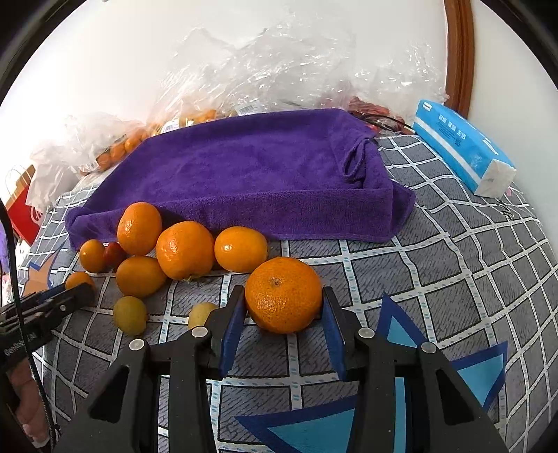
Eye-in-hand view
### From where the camera sits, is the purple towel seen at (x=303, y=173) farther or closer than the large orange seen at (x=283, y=290)?
Farther.

### Does the grey cloth seen at (x=460, y=271) appear to the left or to the right of the purple towel seen at (x=303, y=173) in the frame?
Right.

### vertically in the picture, does the large orange seen at (x=283, y=290) go down or up to reach the blue tissue pack seen at (x=444, y=136)?
Up.

